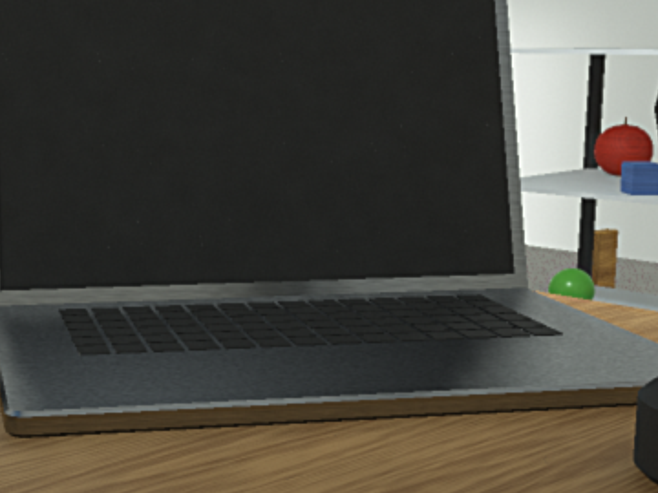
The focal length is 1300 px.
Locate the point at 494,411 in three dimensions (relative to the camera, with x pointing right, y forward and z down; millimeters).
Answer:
(75, 607, 76)

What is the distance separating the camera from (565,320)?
2.491 ft

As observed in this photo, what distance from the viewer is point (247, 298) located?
0.799m

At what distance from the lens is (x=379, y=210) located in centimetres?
83.5

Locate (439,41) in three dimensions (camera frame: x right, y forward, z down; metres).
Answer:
(0.071, 0.861, -0.133)

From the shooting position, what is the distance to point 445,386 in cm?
60.7

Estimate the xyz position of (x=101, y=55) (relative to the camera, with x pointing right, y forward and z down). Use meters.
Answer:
(-0.140, 0.796, -0.118)

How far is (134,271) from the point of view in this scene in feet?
2.574

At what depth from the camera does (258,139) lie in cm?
81.8

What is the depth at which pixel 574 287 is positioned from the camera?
65.82 inches

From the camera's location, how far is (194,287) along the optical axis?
31.29 inches

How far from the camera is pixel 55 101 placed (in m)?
0.784
